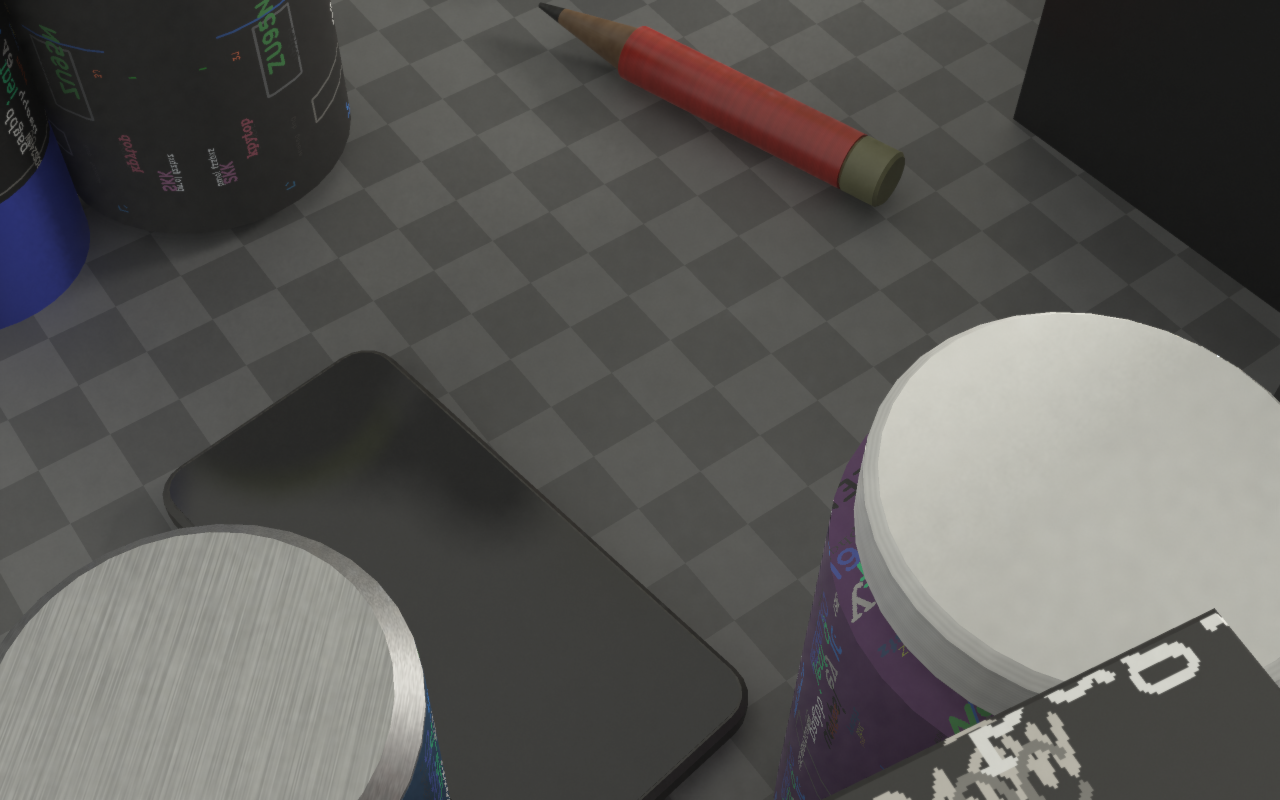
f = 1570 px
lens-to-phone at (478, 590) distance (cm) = 36.4
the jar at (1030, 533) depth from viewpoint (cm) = 22.9
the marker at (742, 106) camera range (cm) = 45.5
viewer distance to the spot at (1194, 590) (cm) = 22.3
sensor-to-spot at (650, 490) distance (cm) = 39.2
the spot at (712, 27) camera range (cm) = 49.8
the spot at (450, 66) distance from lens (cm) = 48.5
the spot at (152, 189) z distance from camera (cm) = 42.0
